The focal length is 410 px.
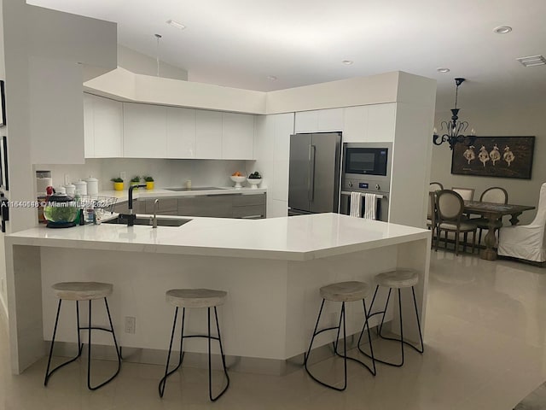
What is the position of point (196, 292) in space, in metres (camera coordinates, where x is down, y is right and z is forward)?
(0.55, -0.48, 2.59)

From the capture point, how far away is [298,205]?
5777 mm

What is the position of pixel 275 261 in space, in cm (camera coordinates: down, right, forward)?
(37, 1, 271)

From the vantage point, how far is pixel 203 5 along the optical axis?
4.27 meters

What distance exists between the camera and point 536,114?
7.86 metres

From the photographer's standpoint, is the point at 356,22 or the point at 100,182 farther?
the point at 100,182

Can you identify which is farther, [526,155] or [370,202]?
[526,155]

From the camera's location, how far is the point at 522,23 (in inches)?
165

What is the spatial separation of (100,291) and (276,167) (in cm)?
395

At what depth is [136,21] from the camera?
5.00 metres

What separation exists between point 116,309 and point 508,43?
16.4ft

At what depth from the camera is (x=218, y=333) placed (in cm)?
264

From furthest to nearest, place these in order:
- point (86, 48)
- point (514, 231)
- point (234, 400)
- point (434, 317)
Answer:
point (514, 231)
point (434, 317)
point (86, 48)
point (234, 400)

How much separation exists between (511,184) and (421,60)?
4.18 metres

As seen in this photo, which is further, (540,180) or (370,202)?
(540,180)

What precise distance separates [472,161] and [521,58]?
12.7 feet

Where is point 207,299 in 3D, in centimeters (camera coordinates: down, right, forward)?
(56, -39, 247)

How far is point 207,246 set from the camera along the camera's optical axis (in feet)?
8.06

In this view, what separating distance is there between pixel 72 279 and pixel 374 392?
216cm

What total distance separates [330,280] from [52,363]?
202cm

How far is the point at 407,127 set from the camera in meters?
4.68

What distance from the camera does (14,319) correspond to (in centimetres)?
270

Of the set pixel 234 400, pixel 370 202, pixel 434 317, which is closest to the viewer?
pixel 234 400
